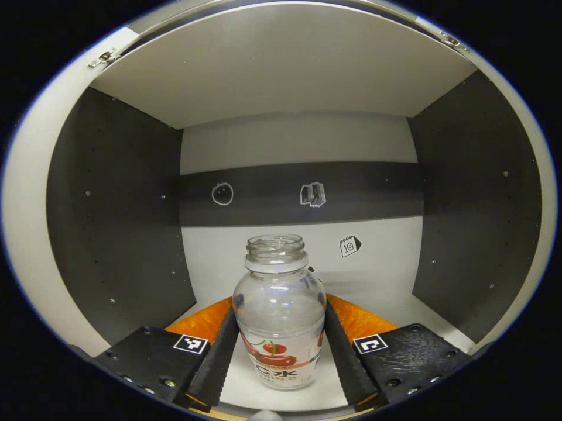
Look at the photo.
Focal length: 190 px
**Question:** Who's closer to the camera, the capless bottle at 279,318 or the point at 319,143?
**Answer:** the capless bottle at 279,318

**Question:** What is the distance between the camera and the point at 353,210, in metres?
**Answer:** 0.303 metres

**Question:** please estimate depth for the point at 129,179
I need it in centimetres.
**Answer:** 19.7 centimetres

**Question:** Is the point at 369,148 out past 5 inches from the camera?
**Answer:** yes

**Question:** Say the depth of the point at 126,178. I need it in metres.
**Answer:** 0.193 metres

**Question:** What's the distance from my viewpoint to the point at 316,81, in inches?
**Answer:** 7.8 inches

